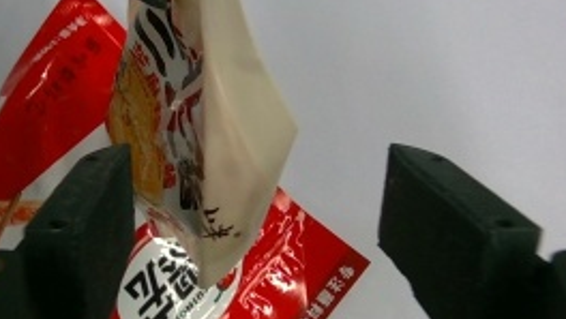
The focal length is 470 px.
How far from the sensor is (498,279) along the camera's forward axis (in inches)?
2.89

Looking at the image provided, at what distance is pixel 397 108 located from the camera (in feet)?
1.046

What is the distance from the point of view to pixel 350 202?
0.290 meters

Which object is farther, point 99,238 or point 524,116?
point 524,116

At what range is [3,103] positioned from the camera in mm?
210

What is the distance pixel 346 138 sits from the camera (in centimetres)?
30.0

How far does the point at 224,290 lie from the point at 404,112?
0.166 metres

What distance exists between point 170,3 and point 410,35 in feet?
0.905

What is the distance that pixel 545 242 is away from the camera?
33.2cm

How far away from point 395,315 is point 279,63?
16.6cm

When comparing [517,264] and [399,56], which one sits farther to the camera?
[399,56]

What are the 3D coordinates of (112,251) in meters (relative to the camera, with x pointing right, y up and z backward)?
(-0.030, -0.016, -0.080)

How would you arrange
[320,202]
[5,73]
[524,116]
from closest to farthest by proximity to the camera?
1. [5,73]
2. [320,202]
3. [524,116]

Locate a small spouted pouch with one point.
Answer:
(200, 125)

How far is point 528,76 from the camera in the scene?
14.36 inches

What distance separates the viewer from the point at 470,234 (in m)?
0.075

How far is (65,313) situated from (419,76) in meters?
0.303

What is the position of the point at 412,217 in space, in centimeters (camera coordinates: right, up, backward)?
(2.4, -1.1, -9.1)
